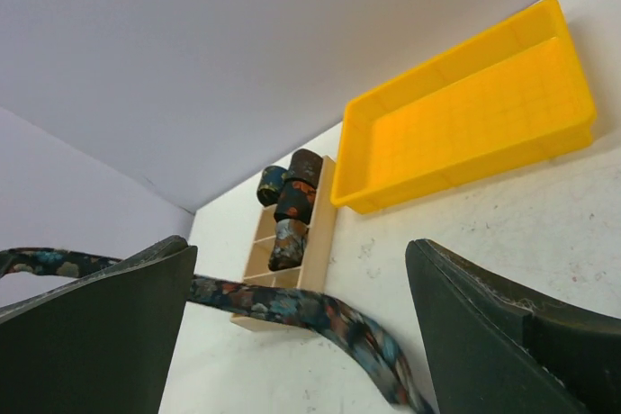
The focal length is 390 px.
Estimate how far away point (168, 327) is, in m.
0.125
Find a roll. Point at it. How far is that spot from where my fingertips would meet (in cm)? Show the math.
Where the fingertips would meet: at (297, 245), depth: about 14.9 cm
Roll: at (291, 229), depth: about 63.3 cm
Ahead = object depth - fingertip depth = 63.3 - 14.9 = 48.4 cm
Right of the fingertips: about -2.1 cm
Down from the fingertips: about 3.4 cm
Total distance = sqrt(ahead^2 + right^2 + down^2) = sqrt(48.4^2 + (-2.1)^2 + 3.4^2) = 48.6 cm
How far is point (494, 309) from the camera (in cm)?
8.2
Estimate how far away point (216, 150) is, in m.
0.966
